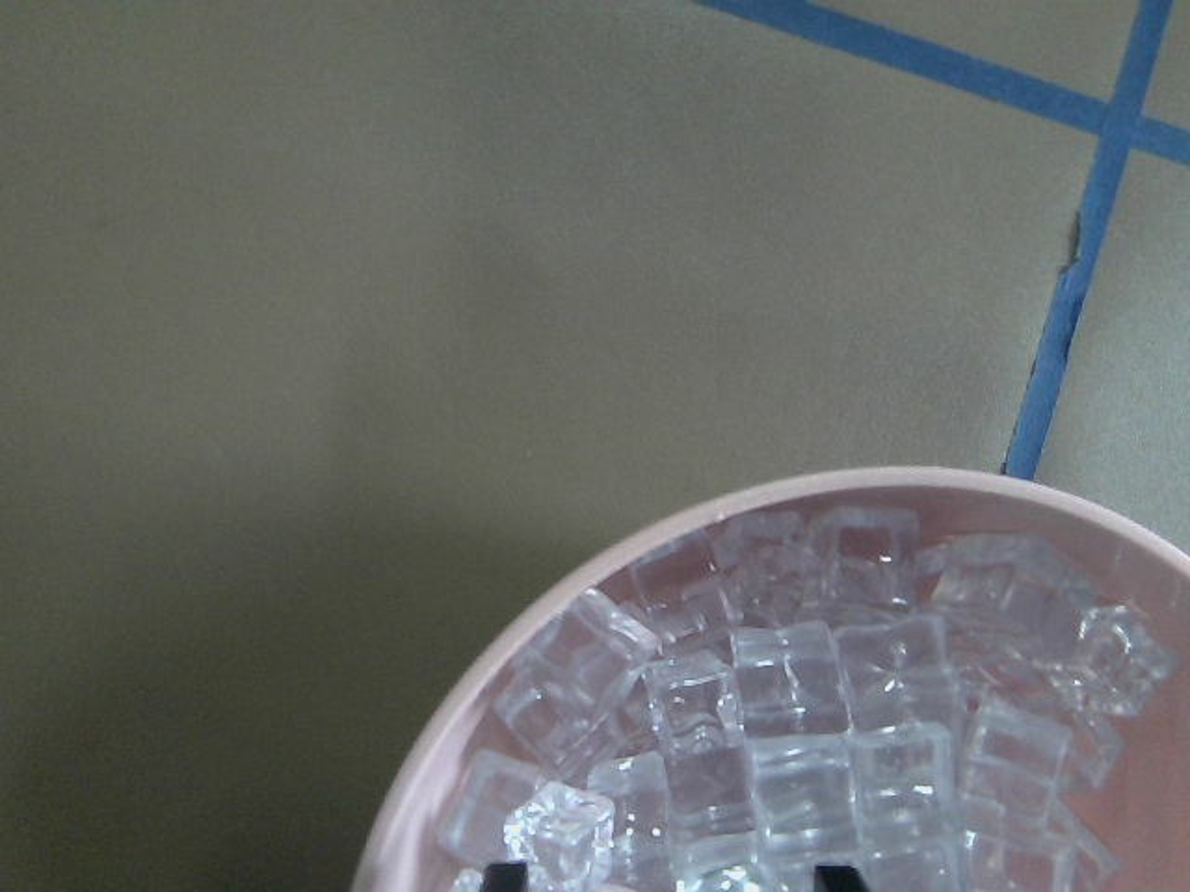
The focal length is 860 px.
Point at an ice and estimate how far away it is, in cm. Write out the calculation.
Pixel: (560, 831)
Edges: (504, 831), (611, 841)
Size in the image = √((611 - 504)² + (841 - 831)²) = 107 px
Physical size ≈ 2.5 cm
Distance from the camera = focal length · physical size / size in the image = 860 · 2.5 / 107 = 20.1 cm
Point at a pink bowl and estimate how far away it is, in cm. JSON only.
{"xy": [1138, 813], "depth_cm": 21.5}
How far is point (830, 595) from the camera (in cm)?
20.2
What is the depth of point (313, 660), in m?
0.246
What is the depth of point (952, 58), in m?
0.252
